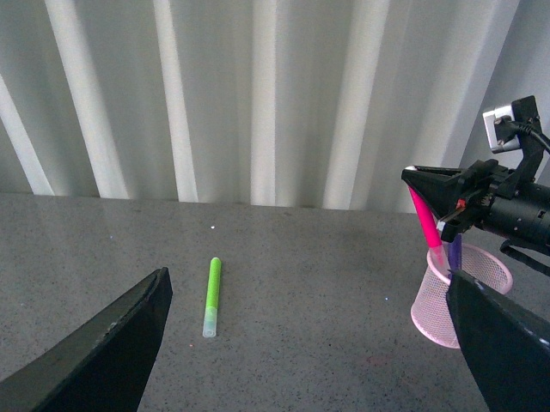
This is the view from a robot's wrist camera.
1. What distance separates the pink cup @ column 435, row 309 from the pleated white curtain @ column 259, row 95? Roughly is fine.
Between the pink cup @ column 435, row 309 and the pleated white curtain @ column 259, row 95, the distance is 409 millimeters.
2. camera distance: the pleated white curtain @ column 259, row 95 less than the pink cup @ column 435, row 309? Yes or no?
No.
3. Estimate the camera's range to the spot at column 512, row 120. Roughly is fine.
The spot at column 512, row 120 appears at a camera distance of 274 millimeters.
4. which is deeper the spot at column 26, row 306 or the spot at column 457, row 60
Of the spot at column 26, row 306 and the spot at column 457, row 60, the one with the larger depth is the spot at column 457, row 60.
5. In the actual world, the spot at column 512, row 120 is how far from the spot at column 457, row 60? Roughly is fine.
distance from the spot at column 512, row 120 to the spot at column 457, row 60 is roughly 322 millimeters
